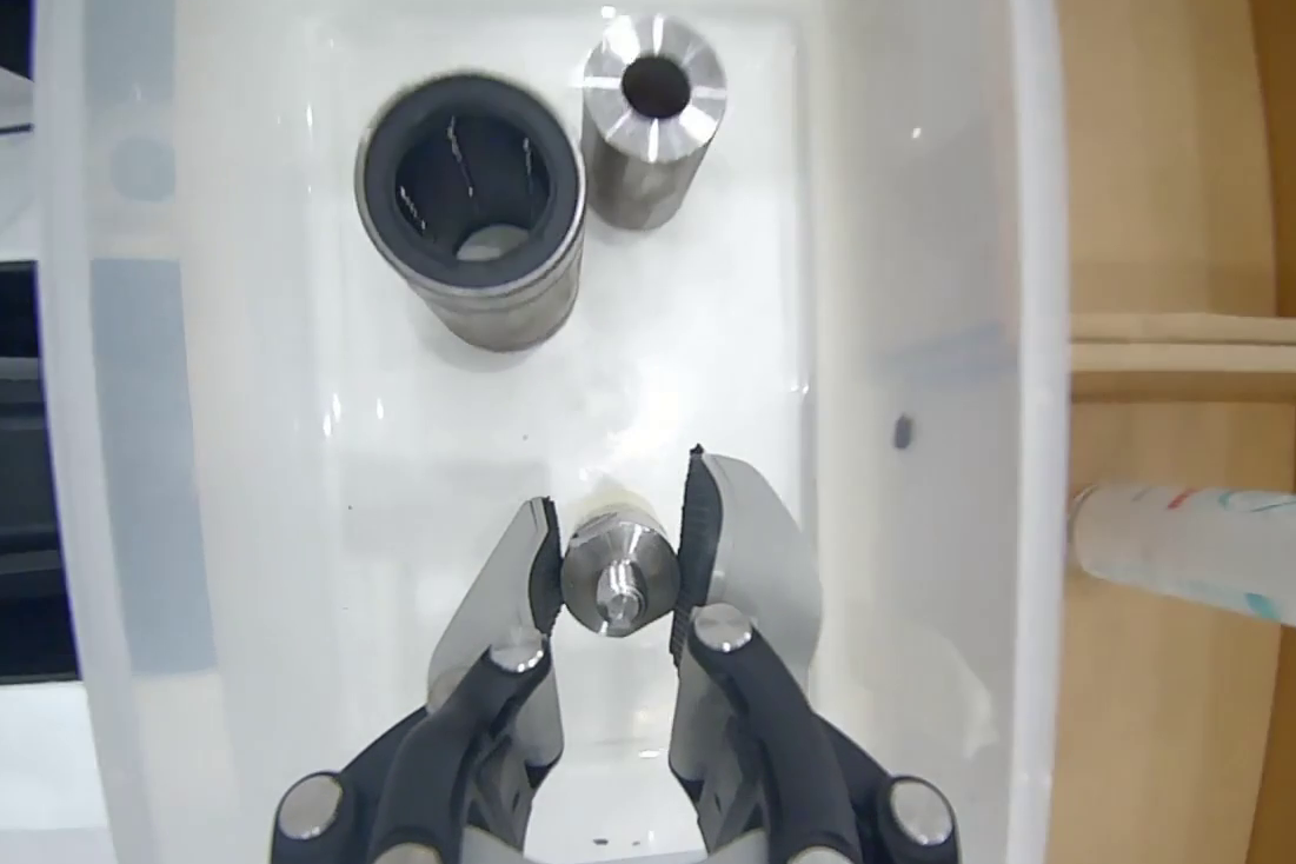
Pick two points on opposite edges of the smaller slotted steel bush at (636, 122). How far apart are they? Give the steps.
True size ≈ 3.7 cm
Opposite edges: (582, 122), (722, 122)
Apparent size = 722 − 582 = 140 px
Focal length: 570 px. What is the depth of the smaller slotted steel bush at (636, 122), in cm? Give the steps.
Depth = focal length × true size / apparent size = 570 × 3.7 / 140 = 15.1 cm
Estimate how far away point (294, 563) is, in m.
0.193
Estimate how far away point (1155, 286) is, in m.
0.217
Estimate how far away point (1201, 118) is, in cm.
21.3
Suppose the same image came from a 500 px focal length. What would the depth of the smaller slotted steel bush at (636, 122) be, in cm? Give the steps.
Depth = focal length × true size / apparent size = 500 × 3.7 / 140 = 13.2 cm
